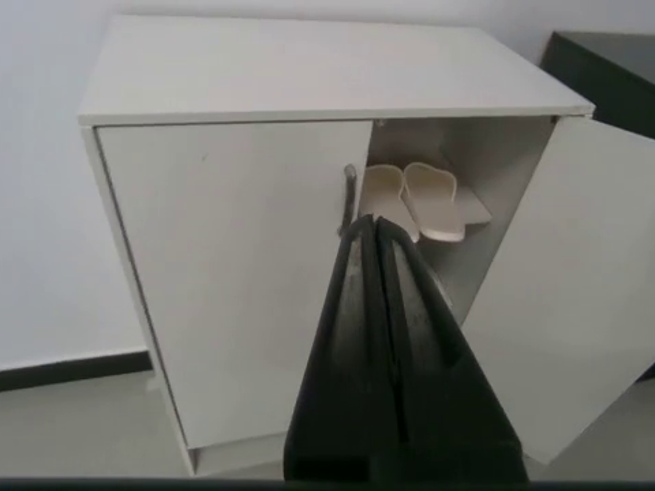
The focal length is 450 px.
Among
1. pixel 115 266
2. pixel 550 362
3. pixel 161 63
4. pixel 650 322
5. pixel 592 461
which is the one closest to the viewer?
pixel 161 63

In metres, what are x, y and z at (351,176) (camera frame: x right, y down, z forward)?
(0.027, -0.078, 0.503)

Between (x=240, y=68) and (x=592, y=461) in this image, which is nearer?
(x=240, y=68)

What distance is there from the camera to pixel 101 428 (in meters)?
1.027

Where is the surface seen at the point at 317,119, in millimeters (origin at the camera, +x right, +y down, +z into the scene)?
(-10, -128, 453)

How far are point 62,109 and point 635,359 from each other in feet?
3.130

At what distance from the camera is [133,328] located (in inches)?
40.43

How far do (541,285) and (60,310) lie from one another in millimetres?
939

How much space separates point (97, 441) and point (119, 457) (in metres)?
0.066

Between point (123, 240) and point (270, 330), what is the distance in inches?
10.58

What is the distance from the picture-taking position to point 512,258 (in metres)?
0.693

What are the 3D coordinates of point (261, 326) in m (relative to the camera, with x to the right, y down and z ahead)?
(-0.097, 0.119, 0.655)

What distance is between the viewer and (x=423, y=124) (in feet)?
2.796

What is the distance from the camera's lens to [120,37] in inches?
21.35

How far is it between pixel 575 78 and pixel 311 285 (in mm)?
580

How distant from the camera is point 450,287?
0.897 metres

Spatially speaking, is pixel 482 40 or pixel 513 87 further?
pixel 482 40

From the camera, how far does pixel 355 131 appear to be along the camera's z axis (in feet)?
1.548

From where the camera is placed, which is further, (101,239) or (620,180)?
(101,239)

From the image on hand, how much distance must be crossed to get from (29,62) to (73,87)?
0.059 m

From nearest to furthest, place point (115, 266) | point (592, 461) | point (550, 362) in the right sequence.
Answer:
point (550, 362) → point (115, 266) → point (592, 461)

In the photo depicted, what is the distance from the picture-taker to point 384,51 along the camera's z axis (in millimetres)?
597

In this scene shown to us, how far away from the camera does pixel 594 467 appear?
108.6 centimetres
